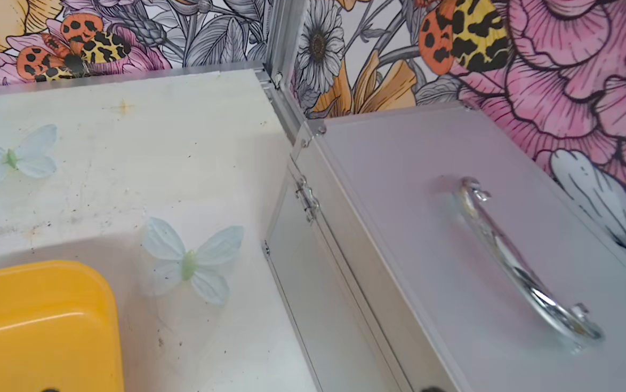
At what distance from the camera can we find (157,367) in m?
0.277

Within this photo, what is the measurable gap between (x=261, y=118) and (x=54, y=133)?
0.264 meters

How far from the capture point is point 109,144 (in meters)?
0.398

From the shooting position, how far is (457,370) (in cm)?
18.2

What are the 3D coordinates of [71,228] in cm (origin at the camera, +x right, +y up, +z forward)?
(-24.7, -3.2, 32.3)

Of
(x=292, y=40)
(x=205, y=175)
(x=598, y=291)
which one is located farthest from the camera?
(x=292, y=40)

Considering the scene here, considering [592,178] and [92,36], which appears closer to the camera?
[592,178]

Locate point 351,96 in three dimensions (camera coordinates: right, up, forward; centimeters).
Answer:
(4.3, 11.8, 48.0)

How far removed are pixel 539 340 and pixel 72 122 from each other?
0.482m

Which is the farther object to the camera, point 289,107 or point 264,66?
point 264,66

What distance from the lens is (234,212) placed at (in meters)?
0.391

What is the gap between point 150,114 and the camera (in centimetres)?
44.4

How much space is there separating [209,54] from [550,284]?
0.511m

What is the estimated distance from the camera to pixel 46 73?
449mm

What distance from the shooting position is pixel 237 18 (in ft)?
1.757

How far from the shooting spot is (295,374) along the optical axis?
0.311 metres

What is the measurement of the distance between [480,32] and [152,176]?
33.8cm

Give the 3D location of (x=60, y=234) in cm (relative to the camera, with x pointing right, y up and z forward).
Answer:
(-25.5, -3.7, 31.7)

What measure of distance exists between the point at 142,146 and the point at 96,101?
4.04 inches

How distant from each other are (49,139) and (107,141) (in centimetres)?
6.7

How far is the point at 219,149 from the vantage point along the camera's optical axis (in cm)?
43.9

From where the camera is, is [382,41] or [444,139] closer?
[444,139]

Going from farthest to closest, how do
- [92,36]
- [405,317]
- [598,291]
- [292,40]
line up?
[292,40], [92,36], [598,291], [405,317]
